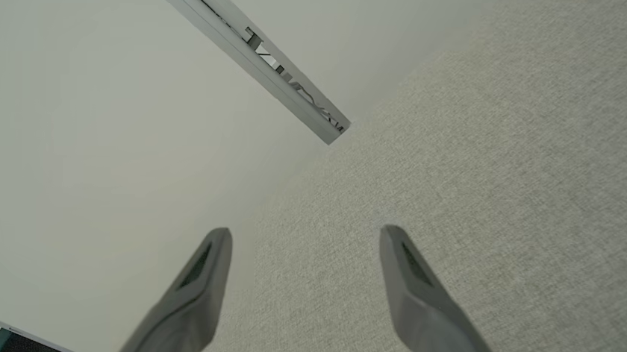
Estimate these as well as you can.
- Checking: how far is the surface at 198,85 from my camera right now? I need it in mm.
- 690 millimetres
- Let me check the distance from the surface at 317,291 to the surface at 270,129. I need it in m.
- 0.518 metres
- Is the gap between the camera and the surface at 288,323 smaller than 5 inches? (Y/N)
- N
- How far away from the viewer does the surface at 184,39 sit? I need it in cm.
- 65.1 centimetres
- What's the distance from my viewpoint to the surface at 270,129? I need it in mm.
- 742 millimetres
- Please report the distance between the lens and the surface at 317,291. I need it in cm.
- 26.4 centimetres
